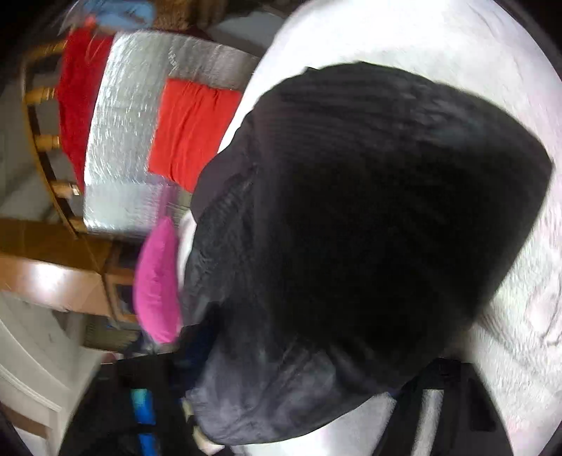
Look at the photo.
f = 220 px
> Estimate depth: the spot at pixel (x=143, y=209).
861 mm
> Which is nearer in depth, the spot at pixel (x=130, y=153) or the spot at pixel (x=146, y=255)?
the spot at pixel (x=146, y=255)
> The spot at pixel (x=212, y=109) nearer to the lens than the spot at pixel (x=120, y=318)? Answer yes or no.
yes
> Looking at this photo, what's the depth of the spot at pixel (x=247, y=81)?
653 mm
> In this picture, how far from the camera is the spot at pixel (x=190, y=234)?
575 mm
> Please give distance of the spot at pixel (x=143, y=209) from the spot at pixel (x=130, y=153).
287 mm
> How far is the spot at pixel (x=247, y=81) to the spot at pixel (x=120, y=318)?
1363 mm
